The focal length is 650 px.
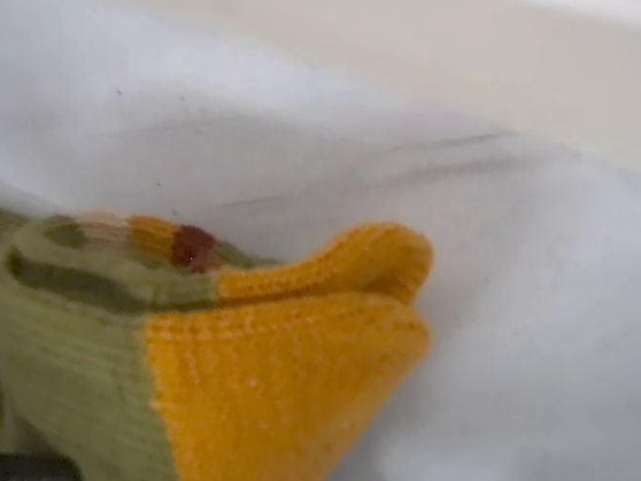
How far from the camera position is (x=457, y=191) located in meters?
0.112

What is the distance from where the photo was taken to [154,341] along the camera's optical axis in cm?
7.8

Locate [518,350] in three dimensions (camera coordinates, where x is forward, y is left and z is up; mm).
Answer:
(110, -33, -17)

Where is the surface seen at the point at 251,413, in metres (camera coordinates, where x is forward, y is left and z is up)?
(0.084, 0.009, -0.021)

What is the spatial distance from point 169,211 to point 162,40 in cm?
3.2

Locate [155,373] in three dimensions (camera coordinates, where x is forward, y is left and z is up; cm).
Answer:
(7.8, 2.0, -1.5)

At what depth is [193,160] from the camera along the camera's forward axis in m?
0.128

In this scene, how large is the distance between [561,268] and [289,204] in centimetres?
4.9

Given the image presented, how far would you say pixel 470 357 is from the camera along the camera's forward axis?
112 millimetres

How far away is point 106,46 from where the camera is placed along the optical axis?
13.4 centimetres

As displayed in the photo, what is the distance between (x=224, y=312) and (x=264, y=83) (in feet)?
0.182

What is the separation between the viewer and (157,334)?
78 mm

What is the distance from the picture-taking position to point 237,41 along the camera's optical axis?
0.124 metres

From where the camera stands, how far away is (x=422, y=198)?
11.4 centimetres

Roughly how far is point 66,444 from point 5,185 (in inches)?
2.82

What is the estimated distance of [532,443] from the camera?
0.109 m
